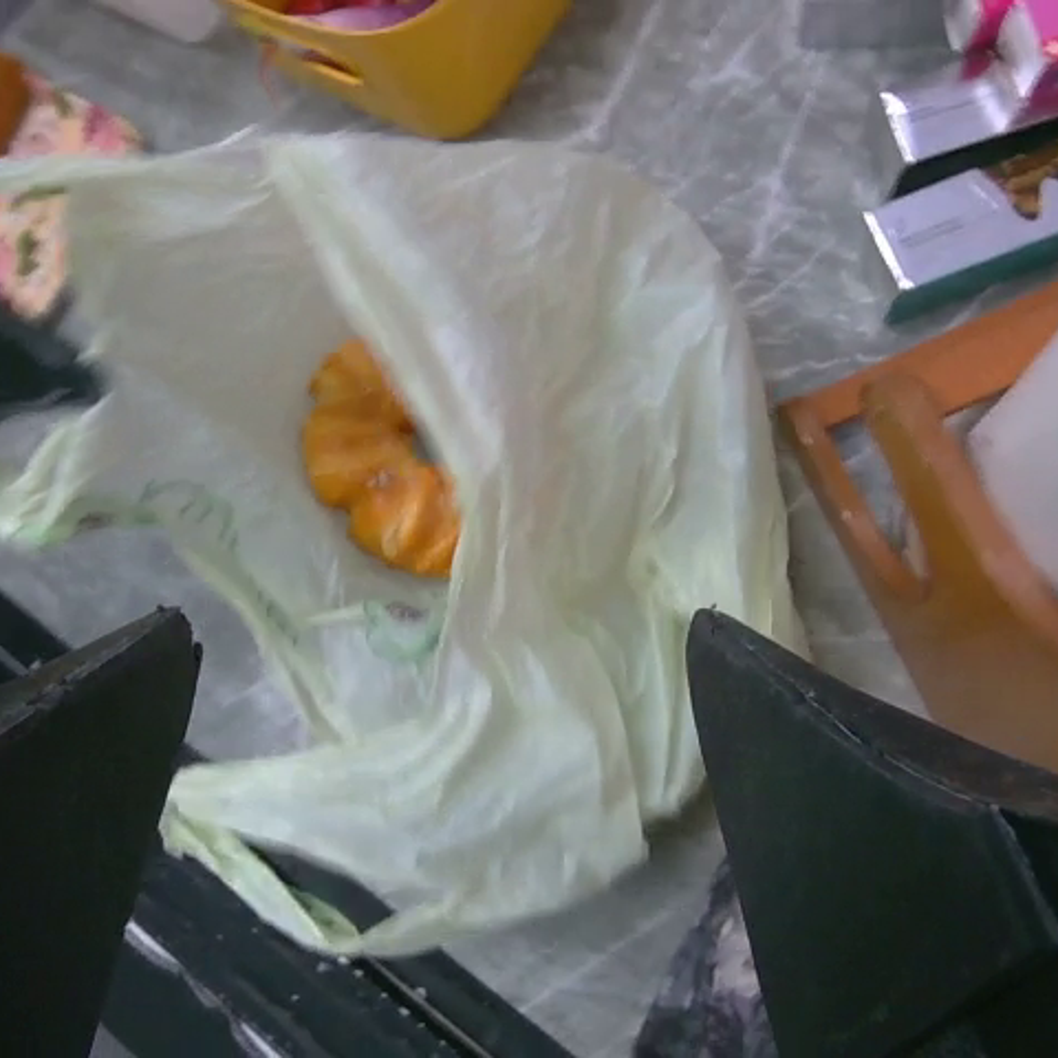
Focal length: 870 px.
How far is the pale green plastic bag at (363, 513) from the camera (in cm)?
35.0
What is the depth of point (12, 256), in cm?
61.5
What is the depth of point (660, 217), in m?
0.39
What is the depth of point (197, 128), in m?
0.60
